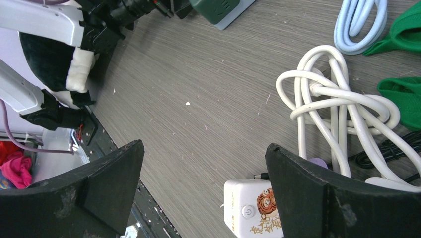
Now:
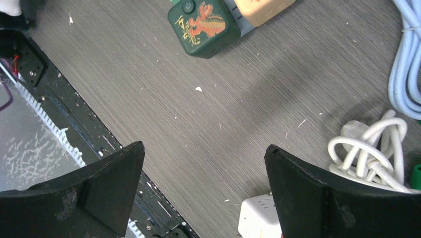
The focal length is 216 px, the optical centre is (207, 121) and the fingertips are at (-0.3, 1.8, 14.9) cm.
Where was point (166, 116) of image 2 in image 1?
[167, 135]
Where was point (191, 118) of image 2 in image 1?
[184, 129]
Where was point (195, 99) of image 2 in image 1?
[186, 112]
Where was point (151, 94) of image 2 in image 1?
[157, 121]
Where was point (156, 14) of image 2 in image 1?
[159, 65]
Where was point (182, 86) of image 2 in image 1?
[177, 106]
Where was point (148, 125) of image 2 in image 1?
[155, 148]
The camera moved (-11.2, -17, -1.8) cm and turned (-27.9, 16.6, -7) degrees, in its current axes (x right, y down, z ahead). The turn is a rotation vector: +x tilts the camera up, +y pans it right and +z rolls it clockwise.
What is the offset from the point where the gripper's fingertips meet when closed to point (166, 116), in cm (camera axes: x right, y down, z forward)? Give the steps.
In image 1: (167, 135)
Lens distortion: small
Corrected for the turn = (167, 135) rotated by (27.9, -16.6, 7) degrees = (92, 7)
Parallax in y = 7 − 116 = -109 px
Pixels from centre = 7 − 121 = -114 px
Depth = (focal length × move down − pixels from centre × move ahead) / parallax = (216 × (-17) − (-114) × (-1.8)) / (-109) = (-3672 − 205.2) / (-109) = -3877.2 / (-109) = 35.6 cm
Right of the camera ≈ -6.9 cm
Down from the camera ≈ -0.9 cm
From the fingertips = (right, down, depth) − fingertips = (-6.9, -0.9, 35.6) − (-0.3, 1.8, 14.9) = (-6.6, -2.7, 20.7) cm
Is that point where the fingertips would close? no
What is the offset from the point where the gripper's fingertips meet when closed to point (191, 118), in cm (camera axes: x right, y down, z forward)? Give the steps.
In image 1: (184, 129)
Lens distortion: small
Corrected for the turn = (184, 129) rotated by (27.9, -16.6, 7) degrees = (115, 4)
Parallax in y = 4 − 118 = -114 px
Pixels from centre = 4 − 121 = -117 px
Depth = (focal length × move down − pixels from centre × move ahead) / parallax = (216 × (-17) − (-117) × (-1.8)) / (-114) = (-3672 − 210.6) / (-114) = -3882.6 / (-114) = 34.1 cm
Right of the camera = (x − centre x) × depth / focal length = (191 − 207) × 34.1 / 216 = -2.5 cm
Down from the camera = (y − centre y) × depth / focal length = (118 − 121) × 34.1 / 216 = -0.5 cm
From the fingertips = (right, down, depth) − fingertips = (-2.5, -0.5, 34.1) − (-0.3, 1.8, 14.9) = (-2.2, -2.3, 19.2) cm
Is that point where the fingertips would close? no
